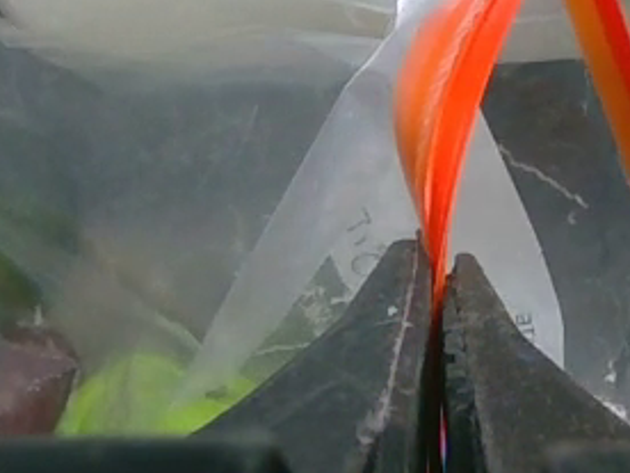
Q1. In terms of distance to the camera, which is greater: the surface at column 459, row 350 or the surface at column 206, row 247? Use a full sentence.
A1. Measured from the camera, the farther of the surface at column 459, row 350 and the surface at column 206, row 247 is the surface at column 206, row 247.

Q2. The surface at column 261, row 124 and the surface at column 81, row 154: distance? Use a full sentence.
A2. distance from the surface at column 261, row 124 to the surface at column 81, row 154 is roughly 6.1 centimeters

Q3. the depth at the surface at column 81, row 154? Use a full sentence.
A3. Relative to the camera, the surface at column 81, row 154 sits at a depth of 34.5 centimeters.

Q4. What's the depth to the surface at column 33, row 341? Use a full sentence.
A4. The surface at column 33, row 341 has a depth from the camera of 33.2 centimeters.

